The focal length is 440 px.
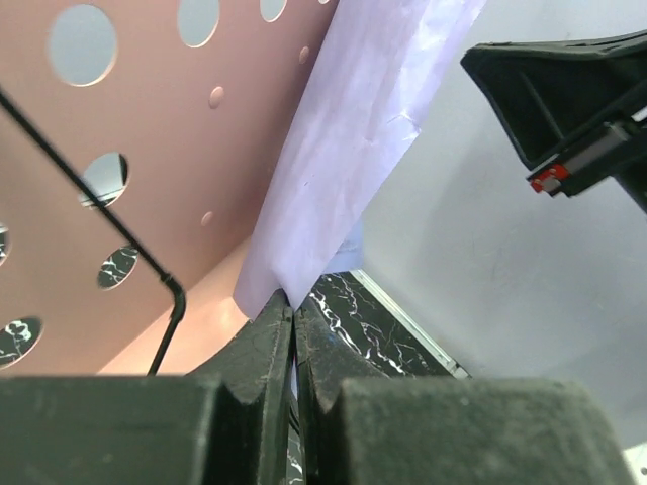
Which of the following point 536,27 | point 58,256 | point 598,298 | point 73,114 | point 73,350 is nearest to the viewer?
point 73,114

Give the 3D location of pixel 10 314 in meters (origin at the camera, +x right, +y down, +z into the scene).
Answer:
(-0.097, 0.022, 0.128)

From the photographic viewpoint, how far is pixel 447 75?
0.674 metres

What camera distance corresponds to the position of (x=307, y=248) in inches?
5.42

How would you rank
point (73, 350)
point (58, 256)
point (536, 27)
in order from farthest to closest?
point (536, 27)
point (73, 350)
point (58, 256)

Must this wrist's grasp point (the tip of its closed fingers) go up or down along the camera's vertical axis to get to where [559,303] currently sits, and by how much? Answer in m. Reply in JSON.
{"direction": "down", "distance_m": 0.076}

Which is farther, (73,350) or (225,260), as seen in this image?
(225,260)

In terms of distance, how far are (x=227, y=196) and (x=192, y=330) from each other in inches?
2.80

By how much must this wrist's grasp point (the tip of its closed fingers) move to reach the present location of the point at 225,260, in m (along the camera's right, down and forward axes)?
(-0.046, -0.009, 0.103)

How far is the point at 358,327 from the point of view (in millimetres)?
797

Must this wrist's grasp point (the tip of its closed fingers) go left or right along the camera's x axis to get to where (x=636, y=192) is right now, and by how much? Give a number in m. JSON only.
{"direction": "right", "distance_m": 0.162}

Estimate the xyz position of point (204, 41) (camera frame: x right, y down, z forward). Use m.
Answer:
(-0.040, -0.068, 0.146)

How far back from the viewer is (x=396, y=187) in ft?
2.667

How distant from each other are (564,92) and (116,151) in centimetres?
21.7

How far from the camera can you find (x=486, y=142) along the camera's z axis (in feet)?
2.210

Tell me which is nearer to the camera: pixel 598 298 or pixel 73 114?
pixel 73 114

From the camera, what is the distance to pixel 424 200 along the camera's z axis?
2.568 feet

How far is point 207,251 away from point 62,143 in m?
0.117

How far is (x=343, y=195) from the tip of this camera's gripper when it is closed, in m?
0.039

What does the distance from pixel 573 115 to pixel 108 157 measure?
222 millimetres

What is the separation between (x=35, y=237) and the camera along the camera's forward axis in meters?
0.123

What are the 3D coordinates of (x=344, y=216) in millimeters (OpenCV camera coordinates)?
(6, -8, 140)

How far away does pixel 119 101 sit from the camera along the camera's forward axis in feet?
0.415

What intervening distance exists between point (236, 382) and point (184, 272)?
153 millimetres

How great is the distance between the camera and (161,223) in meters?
0.177

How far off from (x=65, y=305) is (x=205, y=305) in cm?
8.8

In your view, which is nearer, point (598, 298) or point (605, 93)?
point (605, 93)
